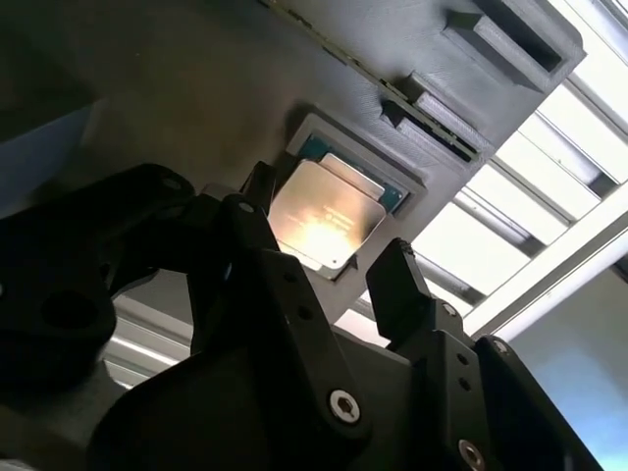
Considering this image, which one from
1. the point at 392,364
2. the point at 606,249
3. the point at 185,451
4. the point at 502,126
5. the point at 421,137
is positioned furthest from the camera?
the point at 606,249

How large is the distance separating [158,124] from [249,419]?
0.411 ft

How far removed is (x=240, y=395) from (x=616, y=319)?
1.719 meters

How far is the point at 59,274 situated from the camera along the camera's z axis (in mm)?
65

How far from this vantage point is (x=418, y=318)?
0.119 meters

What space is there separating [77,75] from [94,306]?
0.386 ft

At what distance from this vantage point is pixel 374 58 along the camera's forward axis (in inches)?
5.50

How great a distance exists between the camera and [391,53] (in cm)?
13.9

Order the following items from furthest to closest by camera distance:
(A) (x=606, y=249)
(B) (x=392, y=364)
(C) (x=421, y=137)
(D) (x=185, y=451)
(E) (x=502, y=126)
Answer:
(A) (x=606, y=249) → (E) (x=502, y=126) → (C) (x=421, y=137) → (B) (x=392, y=364) → (D) (x=185, y=451)

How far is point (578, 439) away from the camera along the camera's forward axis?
3.39 inches

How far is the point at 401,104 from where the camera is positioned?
12.8cm

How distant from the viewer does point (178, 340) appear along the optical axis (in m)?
0.226

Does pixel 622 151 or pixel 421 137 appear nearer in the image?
pixel 421 137

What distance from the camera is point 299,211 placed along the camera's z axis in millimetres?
156

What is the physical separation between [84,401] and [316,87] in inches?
4.89

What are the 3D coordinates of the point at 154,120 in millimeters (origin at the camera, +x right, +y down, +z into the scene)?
(-62, -45, 151)

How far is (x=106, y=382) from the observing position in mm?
63

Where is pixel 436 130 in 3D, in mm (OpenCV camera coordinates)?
(40, -34, 127)

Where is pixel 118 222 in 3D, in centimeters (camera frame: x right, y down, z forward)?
(-4.4, -0.3, 8.7)

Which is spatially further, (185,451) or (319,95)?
(319,95)

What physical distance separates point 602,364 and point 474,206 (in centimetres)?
176.9

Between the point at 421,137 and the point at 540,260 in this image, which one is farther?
the point at 540,260

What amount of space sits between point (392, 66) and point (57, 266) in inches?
4.89
